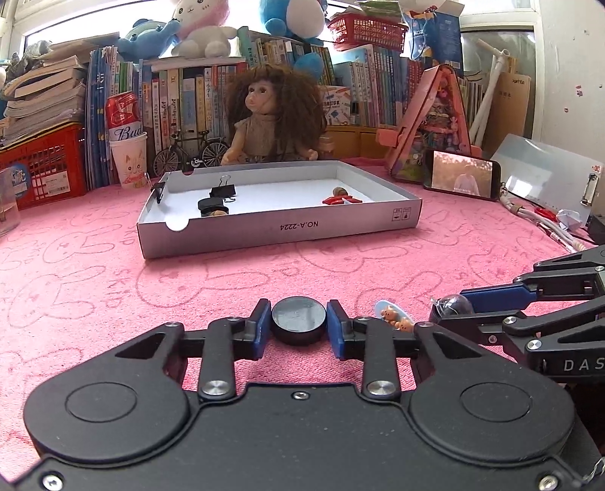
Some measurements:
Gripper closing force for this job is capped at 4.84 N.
For this image, is the camera closer to the phone at <463, 174> or not, when compared with the shallow white cardboard tray at <280, 228>? Write 1 for yes and 0 for no.
0
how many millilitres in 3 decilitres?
300 mL
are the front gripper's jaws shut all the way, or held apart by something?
Held apart, gripping a round object
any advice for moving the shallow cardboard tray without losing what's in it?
Keep it level and move it slowly
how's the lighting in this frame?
Bright, with daylight from the windows behind
what depth is the black round puck at <298, 319> at
Report lengths in centimetres. A rough figure will do.
15 centimetres
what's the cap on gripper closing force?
4.84 N
